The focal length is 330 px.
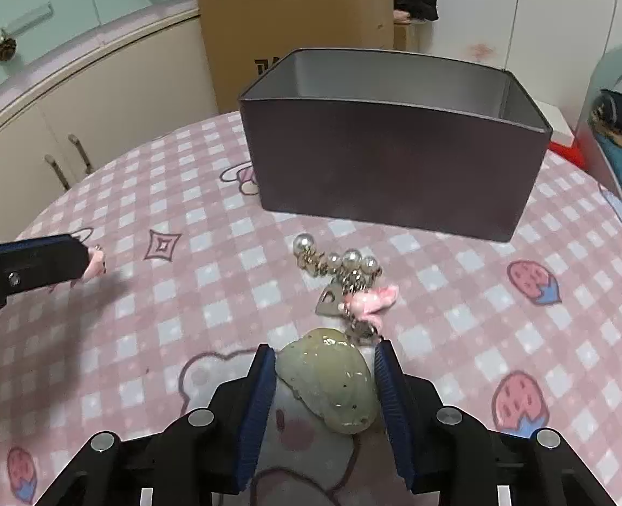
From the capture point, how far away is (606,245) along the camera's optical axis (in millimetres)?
150

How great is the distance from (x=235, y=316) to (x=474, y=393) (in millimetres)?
106

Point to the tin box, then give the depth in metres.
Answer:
(393, 164), 0.144 metres

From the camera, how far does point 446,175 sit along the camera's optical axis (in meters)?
0.140

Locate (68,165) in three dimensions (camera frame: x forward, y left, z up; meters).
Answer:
(0.570, 0.524, 0.198)

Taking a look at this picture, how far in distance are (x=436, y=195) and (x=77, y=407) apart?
0.199 m

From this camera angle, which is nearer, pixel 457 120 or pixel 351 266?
pixel 457 120

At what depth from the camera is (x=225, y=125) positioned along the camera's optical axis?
0.272m

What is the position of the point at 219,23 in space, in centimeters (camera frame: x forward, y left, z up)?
(71.5, 24.5, 61.1)

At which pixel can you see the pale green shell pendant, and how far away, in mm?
(331,386), 111 mm

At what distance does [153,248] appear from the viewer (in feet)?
0.587

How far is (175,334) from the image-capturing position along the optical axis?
14.0 cm

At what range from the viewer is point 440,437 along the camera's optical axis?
0.068 metres

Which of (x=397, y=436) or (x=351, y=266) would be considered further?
(x=351, y=266)

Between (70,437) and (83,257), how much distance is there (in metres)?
0.084

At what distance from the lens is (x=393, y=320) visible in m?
0.136

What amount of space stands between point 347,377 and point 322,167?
0.096 meters

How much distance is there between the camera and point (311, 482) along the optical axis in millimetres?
96

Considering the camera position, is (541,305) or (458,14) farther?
(458,14)
